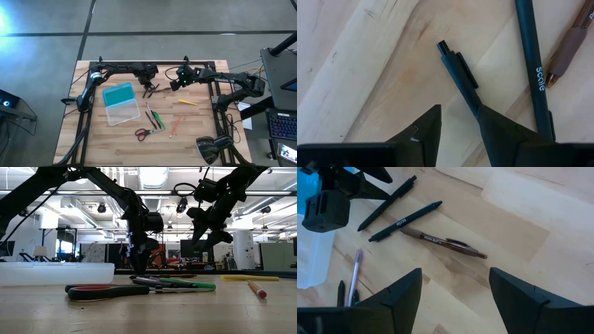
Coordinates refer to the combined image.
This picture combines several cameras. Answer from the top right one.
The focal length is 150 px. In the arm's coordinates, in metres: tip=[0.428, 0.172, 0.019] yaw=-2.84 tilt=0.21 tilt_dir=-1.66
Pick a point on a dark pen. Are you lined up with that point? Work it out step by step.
Dark pen: at (458, 76)
Going straight down, the gripper lands at: (458, 107)
Offset right in the image ≈ -0.001 m
Offset up in the image ≈ 0.026 m
Image right, in the arm's axes = (cos(yaw), sin(yaw)) = (cos(-2.84), sin(-2.84)) = (-0.955, -0.297)
Image up, in the arm's axes = (-sin(yaw), cos(yaw)) = (0.297, -0.955)
Move = offset right * image right + offset up * image up = -0.001 * (-0.955, -0.297) + 0.026 * (0.297, -0.955) = (0.009, -0.025) m
Target = tip + move = (0.428, 0.172) + (0.009, -0.025) = (0.437, 0.147) m
Length of the move = sqrt(0.009^2 + (-0.025)^2) = 0.027 m
Lined up (within 0.02 m)? 0.027 >= 0.02, so no
